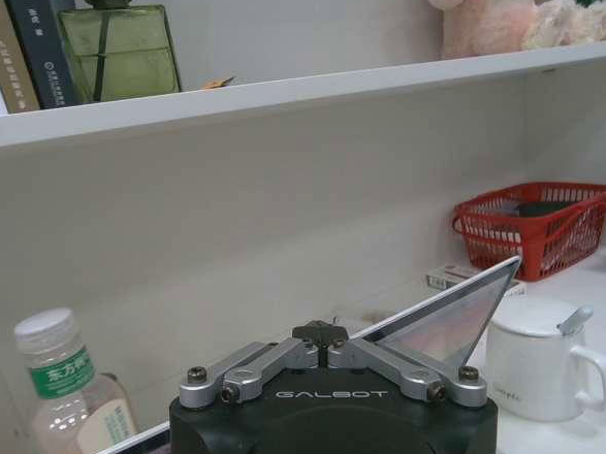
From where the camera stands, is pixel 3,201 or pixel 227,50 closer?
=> Pixel 3,201.
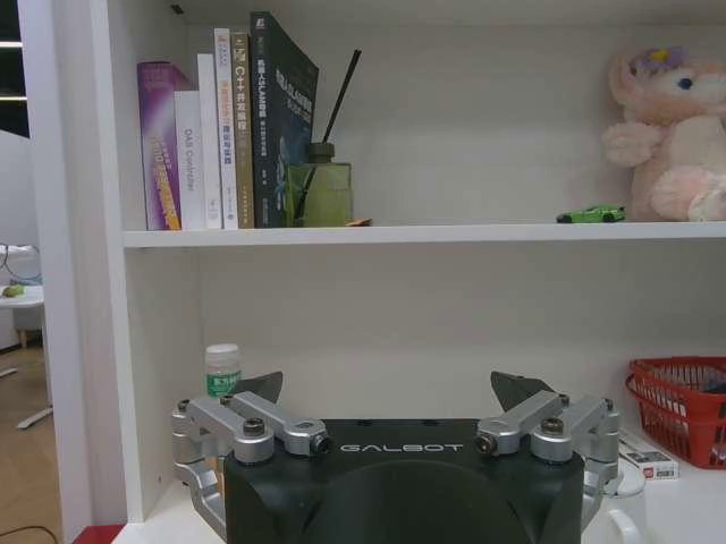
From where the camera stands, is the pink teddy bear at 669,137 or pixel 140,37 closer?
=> Pixel 140,37.
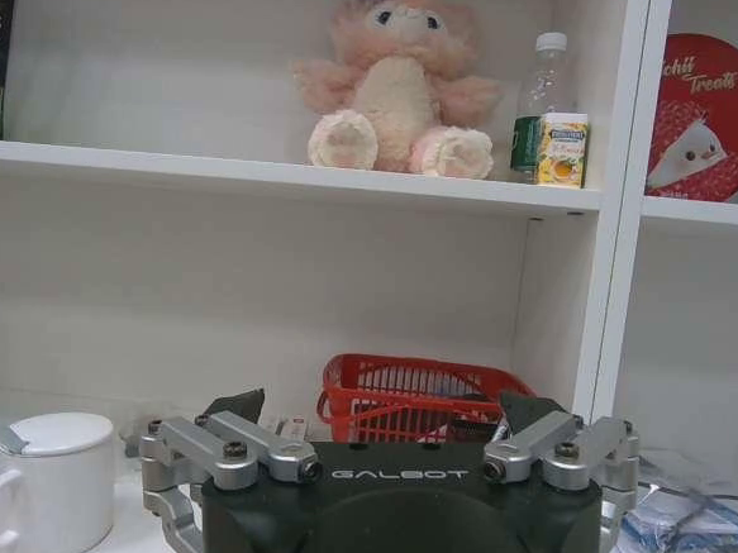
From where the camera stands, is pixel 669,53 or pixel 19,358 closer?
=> Pixel 669,53.
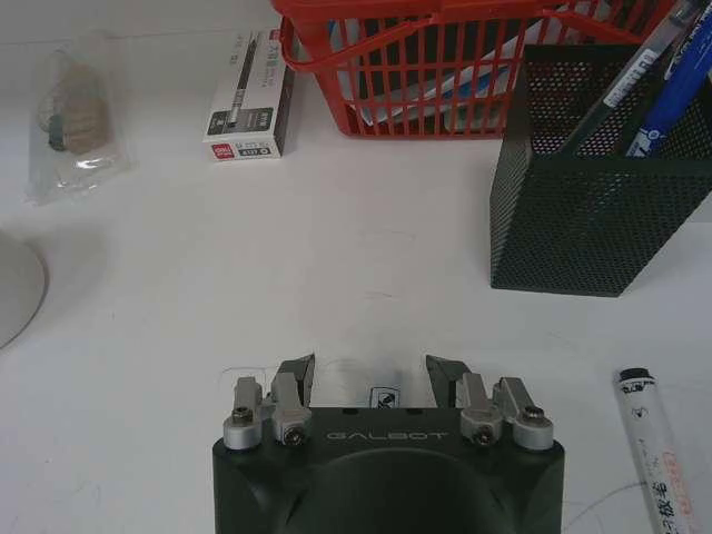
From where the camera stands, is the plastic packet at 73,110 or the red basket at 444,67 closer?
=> The red basket.
